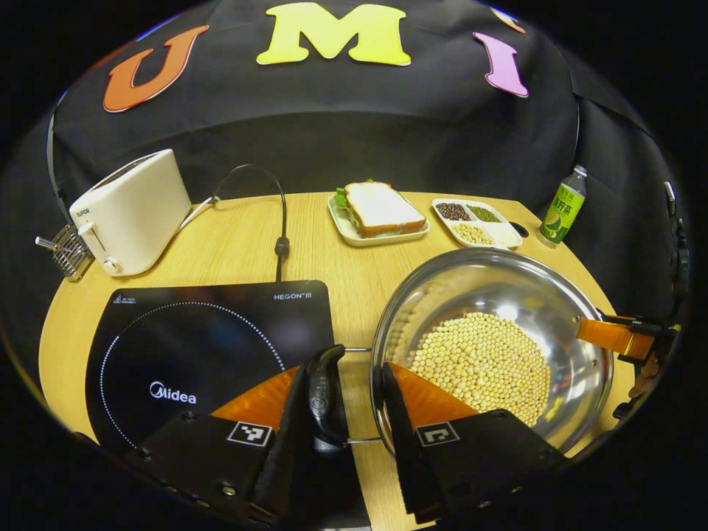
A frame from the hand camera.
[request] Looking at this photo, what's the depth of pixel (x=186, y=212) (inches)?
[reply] 14.1
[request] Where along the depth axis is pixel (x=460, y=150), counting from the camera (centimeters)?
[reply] 49.8
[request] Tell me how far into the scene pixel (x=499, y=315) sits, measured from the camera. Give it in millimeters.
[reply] 225
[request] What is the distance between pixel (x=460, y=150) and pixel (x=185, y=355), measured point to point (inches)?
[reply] 27.2
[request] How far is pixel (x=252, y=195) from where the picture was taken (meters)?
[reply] 0.495
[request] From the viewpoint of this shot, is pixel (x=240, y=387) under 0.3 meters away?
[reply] Yes.
